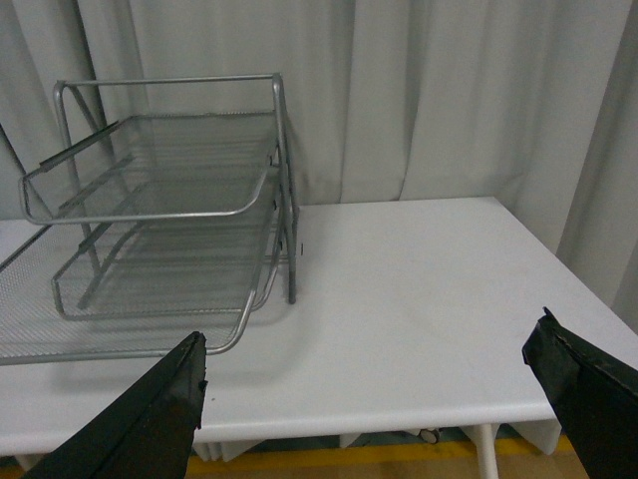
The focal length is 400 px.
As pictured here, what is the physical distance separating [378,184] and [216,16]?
374mm

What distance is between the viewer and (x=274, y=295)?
52.3 centimetres

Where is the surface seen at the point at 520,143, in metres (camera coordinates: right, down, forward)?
(0.354, -0.178, 0.694)

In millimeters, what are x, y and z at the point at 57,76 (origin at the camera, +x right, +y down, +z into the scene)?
(-391, -251, 587)

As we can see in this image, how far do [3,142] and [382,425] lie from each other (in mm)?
742

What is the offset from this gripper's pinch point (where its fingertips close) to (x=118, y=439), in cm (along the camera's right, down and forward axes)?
(-4.1, 1.0, -3.5)

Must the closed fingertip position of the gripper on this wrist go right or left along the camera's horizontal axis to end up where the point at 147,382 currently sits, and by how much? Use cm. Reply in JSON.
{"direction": "left", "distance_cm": 4.2}

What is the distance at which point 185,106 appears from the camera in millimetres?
646

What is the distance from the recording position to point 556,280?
54.5 cm

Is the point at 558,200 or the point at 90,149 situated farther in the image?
the point at 558,200

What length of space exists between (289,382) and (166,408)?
0.343 meters

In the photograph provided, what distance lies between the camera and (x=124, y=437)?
2.61 inches

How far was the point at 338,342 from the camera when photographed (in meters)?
0.451

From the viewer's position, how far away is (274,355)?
0.436 meters

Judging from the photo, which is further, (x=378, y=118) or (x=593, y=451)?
(x=378, y=118)

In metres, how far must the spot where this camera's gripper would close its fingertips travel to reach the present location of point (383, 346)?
0.363

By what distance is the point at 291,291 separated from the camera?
0.510 meters

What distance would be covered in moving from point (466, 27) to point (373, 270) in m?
0.382

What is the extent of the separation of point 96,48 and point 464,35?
21.28 inches

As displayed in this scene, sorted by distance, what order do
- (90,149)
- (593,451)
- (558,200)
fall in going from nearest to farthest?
(593,451), (90,149), (558,200)

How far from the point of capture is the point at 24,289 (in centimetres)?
38.9

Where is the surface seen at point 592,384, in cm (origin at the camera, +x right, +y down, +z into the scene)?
(5.4, 2.8, 7.8)

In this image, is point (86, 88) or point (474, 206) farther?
point (474, 206)

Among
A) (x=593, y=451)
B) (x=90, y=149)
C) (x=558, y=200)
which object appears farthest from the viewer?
(x=558, y=200)

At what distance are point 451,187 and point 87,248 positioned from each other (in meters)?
0.602

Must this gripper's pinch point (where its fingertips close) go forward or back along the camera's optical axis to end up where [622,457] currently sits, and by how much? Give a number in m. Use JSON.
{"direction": "back", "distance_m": 0.027}

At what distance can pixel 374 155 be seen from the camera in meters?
0.691
